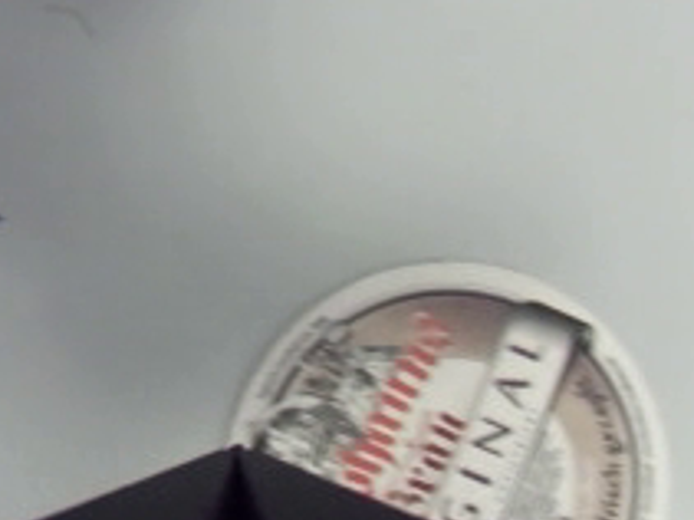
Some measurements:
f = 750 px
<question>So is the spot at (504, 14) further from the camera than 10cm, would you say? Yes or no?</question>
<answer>Yes.</answer>
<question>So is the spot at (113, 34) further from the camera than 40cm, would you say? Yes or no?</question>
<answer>No.</answer>
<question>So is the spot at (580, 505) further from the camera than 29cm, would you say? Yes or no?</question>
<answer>No.</answer>
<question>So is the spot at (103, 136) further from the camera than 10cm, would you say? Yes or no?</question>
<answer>Yes.</answer>
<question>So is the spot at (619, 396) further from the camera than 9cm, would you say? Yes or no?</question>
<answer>Yes.</answer>
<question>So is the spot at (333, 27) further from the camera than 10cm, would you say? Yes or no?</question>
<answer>Yes.</answer>
